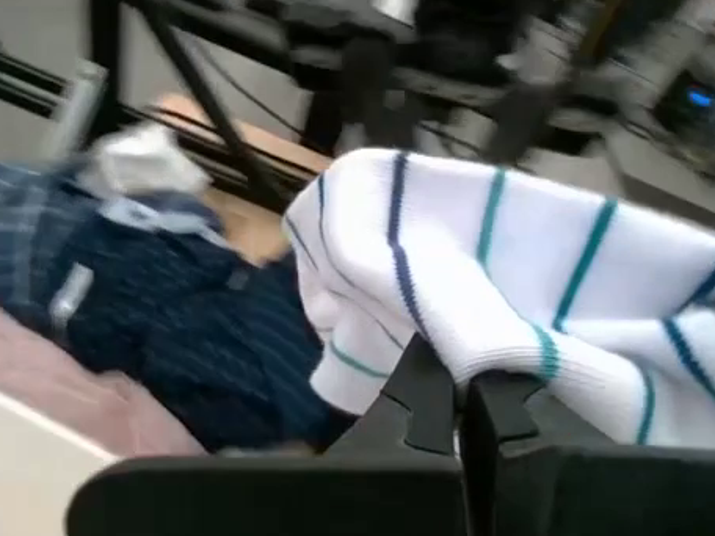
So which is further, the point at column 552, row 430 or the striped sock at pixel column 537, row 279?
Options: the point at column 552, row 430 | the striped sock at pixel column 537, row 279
the striped sock at pixel column 537, row 279
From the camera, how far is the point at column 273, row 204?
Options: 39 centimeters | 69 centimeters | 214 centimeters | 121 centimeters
69 centimeters
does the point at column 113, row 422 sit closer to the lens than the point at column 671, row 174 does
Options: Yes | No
Yes
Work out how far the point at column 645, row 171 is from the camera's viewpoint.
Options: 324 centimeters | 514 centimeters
324 centimeters
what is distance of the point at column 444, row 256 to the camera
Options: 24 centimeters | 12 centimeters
12 centimeters
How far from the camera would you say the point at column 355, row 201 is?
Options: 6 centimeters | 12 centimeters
12 centimeters
